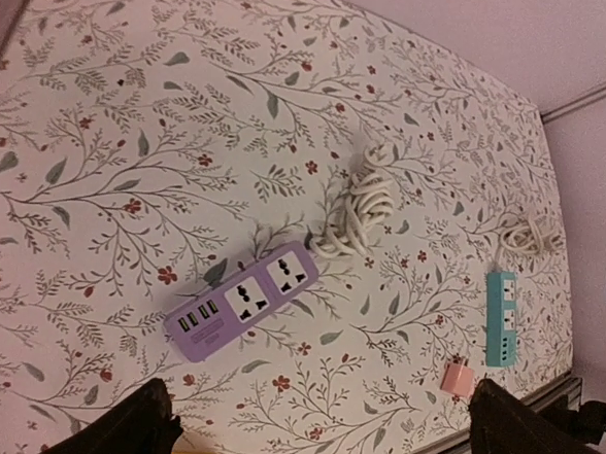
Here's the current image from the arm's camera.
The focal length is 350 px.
Q: How far must I translate sideways so my jaws align with the purple power strip at [213, 319] (centimetres)? Roughly is fine. Answer in JSON. Count left as positive.
A: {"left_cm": 10}
Q: Please estimate the fingertips' distance from the pink plug at [459, 378]. [centimetres] Roughly is fine. Answer in JSON.
A: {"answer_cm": 43}
Q: Robot, how far forward along the gripper's axis is the purple power strip at [213, 319] from your fingertips (centimetres)? Roughly is fine. Answer in JSON.
A: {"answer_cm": 17}
